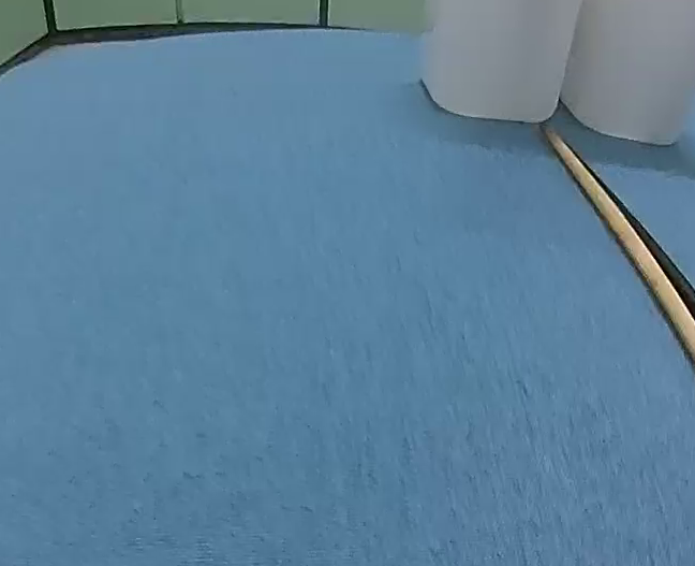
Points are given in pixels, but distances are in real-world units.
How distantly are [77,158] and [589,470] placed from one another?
0.22 m

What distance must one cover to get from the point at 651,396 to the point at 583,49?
0.19 m

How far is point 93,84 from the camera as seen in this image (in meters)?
0.32

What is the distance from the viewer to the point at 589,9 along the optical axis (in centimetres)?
27.9

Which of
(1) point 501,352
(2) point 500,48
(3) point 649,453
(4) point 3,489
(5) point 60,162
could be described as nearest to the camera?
(4) point 3,489

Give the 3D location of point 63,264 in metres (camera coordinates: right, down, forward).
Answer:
(-0.090, -0.009, 0.197)

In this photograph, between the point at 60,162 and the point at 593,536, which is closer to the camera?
the point at 593,536

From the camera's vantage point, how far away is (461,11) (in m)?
0.28

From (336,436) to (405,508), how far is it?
0.081ft

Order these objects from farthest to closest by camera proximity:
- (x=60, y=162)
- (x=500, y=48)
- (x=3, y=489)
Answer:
(x=500, y=48) → (x=60, y=162) → (x=3, y=489)

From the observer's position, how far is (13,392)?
15.4cm

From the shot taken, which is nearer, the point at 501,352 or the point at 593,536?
the point at 593,536

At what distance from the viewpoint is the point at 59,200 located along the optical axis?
22.9 centimetres

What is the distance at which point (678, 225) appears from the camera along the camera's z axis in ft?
0.83

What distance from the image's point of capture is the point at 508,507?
0.14m

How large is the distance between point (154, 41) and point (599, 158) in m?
0.26

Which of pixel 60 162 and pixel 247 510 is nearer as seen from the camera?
pixel 247 510

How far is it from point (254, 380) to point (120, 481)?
4.3 centimetres

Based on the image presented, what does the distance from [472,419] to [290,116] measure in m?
0.18

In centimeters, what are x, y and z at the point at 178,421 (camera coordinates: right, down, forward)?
(-4.0, 3.3, 15.1)

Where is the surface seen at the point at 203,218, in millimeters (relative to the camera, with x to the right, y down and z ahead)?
(-48, -23, 220)

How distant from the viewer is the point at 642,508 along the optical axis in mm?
143

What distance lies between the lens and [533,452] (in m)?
0.15
